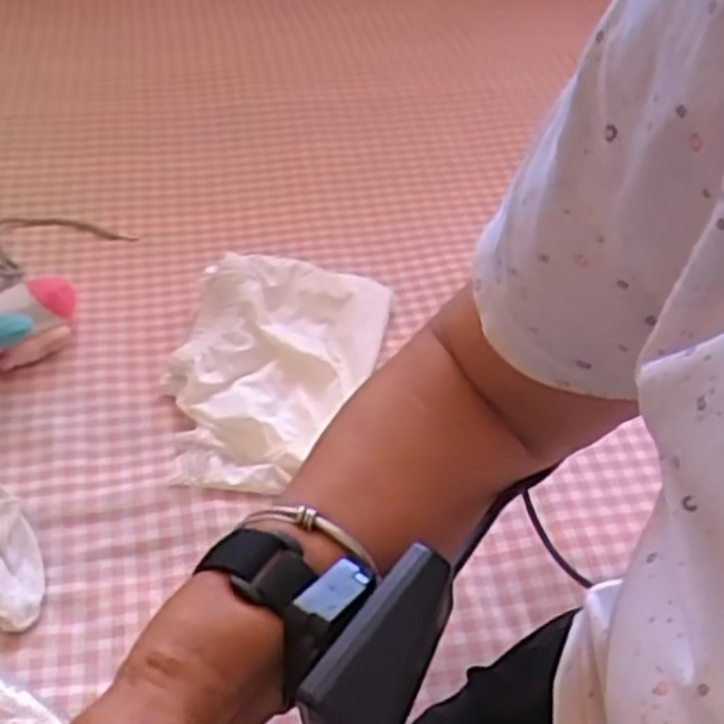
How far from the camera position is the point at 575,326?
27.8 cm

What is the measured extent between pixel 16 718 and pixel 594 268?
0.373 m

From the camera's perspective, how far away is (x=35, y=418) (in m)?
0.658

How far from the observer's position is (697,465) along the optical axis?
0.207 meters

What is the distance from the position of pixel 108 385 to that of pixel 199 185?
0.384 meters

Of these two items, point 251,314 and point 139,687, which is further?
point 251,314

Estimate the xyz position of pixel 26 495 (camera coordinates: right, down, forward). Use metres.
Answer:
(-0.237, 0.094, 0.607)

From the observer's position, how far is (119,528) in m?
0.592

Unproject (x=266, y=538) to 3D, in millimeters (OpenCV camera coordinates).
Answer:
(-35, 64, 315)

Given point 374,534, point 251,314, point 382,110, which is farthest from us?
point 382,110

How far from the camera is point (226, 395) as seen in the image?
2.136 ft

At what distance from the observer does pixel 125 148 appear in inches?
37.81

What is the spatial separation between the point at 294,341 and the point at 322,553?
1.308 ft

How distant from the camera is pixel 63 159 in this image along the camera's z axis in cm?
91.8

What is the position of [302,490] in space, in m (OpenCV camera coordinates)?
(-0.023, 0.049, 0.334)

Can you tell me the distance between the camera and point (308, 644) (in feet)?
0.942

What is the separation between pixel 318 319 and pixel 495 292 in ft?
1.400

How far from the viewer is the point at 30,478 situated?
61.6 cm

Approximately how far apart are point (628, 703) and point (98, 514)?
0.447 metres

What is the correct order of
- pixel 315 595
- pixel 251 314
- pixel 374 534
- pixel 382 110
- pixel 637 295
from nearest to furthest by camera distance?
pixel 637 295 → pixel 315 595 → pixel 374 534 → pixel 251 314 → pixel 382 110

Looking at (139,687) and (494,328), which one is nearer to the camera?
(139,687)

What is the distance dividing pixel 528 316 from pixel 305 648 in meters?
0.133

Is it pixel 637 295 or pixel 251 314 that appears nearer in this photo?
pixel 637 295
